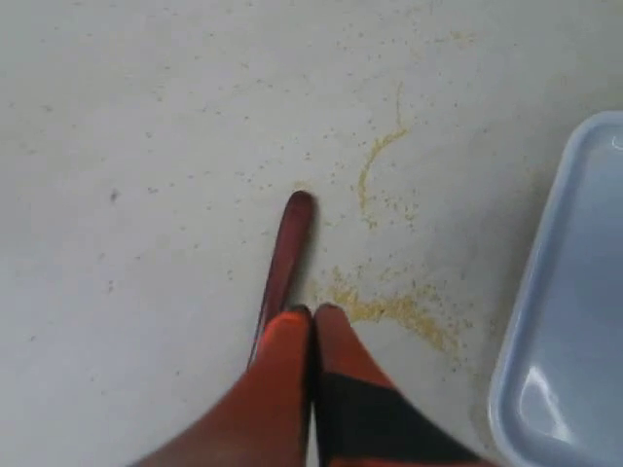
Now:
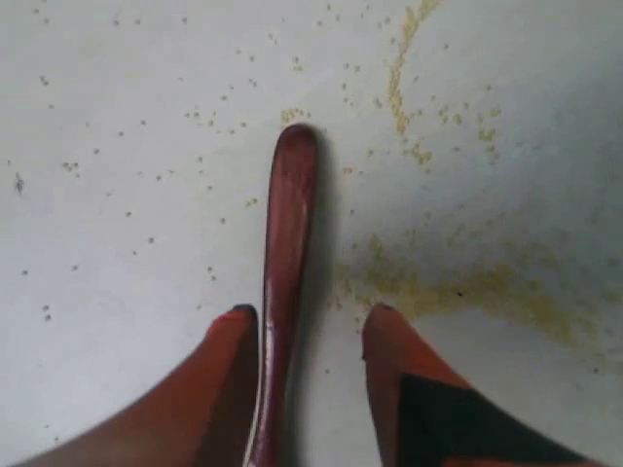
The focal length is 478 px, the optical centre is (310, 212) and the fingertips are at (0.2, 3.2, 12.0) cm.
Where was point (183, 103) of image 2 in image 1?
[234, 165]
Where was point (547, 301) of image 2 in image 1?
[432, 322]
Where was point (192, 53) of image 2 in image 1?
[246, 137]
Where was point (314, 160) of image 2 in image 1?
[310, 213]
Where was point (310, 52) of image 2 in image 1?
[317, 151]
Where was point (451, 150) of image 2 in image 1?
[388, 222]
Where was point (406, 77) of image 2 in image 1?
[369, 176]
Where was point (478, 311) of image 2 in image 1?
[391, 322]
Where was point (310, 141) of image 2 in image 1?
[310, 201]
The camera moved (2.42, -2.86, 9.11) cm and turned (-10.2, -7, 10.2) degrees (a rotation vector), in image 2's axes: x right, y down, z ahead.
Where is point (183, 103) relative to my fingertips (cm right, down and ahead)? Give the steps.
Match in image 1: (234, 165)
Lens distortion: small
Without the rotation = (234, 165) rotated by (10.2, 7, -10.2) degrees = (277, 88)
Shift in x = 277 − 183 = 94 px
Pixels from centre = 277 − 310 = -33 px
Depth = (focal length × move right − pixels from centre × move ahead) / shift = (478 × 2.42 − (-33) × 9.11) / 94 = (1156.76 − (-300.63)) / 94 = 1457.39 / 94 = 15.5 cm
Right of the camera = (x − centre x) × depth / focal length = (183 − 310) × 15.5 / 478 = -4.1 cm
Down from the camera = (y − centre y) × depth / focal length = (103 − 212) × 15.5 / 478 = -3.5 cm
Offset = (right, down, depth) − fingertips = (-4.1, -3.5, 15.5) − (0.2, 3.2, 12.0) = (-4.3, -6.7, 3.5) cm
Would closing now pinch that exact spot? no
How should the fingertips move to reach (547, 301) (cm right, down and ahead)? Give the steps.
Match in image 1: (432, 322)
Lens distortion: small
Without the rotation = (432, 322) rotated by (10.2, 7, -10.2) degrees = (504, 209)
Shift in y = 209 − 301 = -92 px
Pixels from centre = 209 − 212 = -3 px
Depth = (focal length × move down − pixels from centre × move ahead) / shift = (478 × (-2.86) − (-3) × 9.11) / (-92) = (-1367.08 − (-27.33)) / (-92) = -1339.75 / (-92) = 14.6 cm
Right of the camera = (x − centre x) × depth / focal length = (547 − 310) × 14.6 / 478 = 7.2 cm
Down from the camera = (y − centre y) × depth / focal length = (301 − 212) × 14.6 / 478 = 2.7 cm
Offset = (right, down, depth) − fingertips = (7.2, 2.7, 14.6) − (0.2, 3.2, 12.0) = (7.0, -0.5, 2.6) cm
Would closing now pinch that exact spot? no
